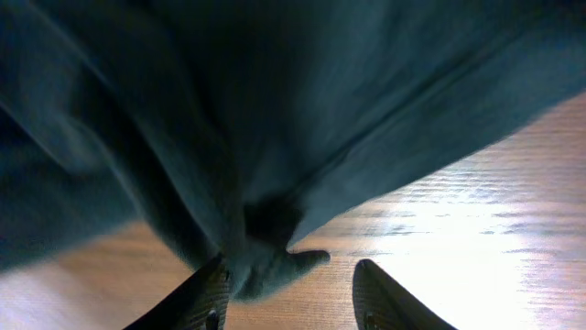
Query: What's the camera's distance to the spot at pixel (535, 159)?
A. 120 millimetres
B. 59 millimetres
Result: A
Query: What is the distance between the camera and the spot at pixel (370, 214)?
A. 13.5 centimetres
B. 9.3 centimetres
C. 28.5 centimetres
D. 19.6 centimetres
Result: A
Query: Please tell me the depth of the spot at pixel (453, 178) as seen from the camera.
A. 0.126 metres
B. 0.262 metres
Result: A
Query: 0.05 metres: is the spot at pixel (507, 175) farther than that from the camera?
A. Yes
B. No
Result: A
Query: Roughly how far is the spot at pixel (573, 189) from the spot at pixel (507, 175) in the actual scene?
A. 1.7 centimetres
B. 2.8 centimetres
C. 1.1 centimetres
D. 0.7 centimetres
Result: B
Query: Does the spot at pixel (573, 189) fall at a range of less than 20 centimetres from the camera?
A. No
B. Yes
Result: B
